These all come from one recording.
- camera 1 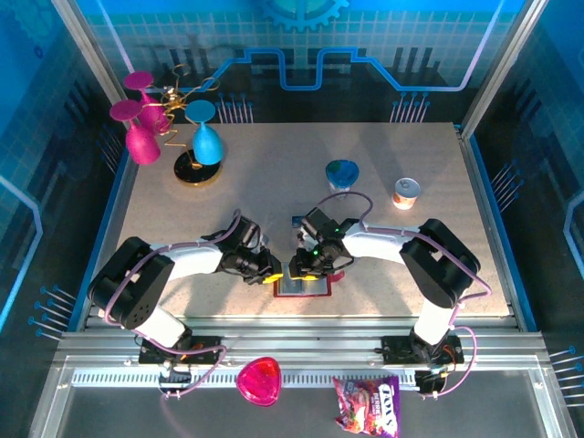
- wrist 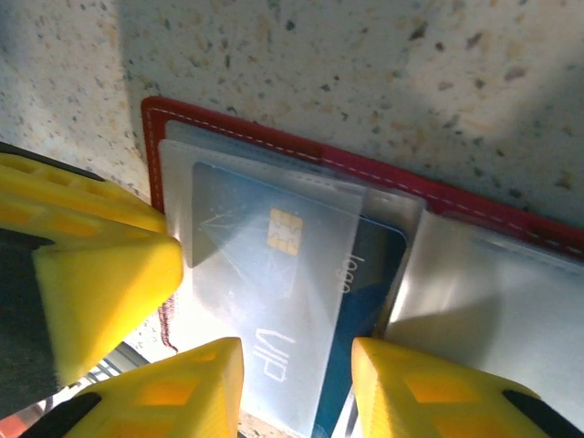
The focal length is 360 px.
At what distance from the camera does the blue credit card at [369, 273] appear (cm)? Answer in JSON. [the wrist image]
{"result_cm": 8.1}
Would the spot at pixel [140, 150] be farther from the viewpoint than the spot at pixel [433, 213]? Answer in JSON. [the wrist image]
{"result": true}
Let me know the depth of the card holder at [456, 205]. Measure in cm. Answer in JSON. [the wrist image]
{"result_cm": 6.7}
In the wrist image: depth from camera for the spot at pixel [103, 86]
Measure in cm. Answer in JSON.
{"result_cm": 11.5}
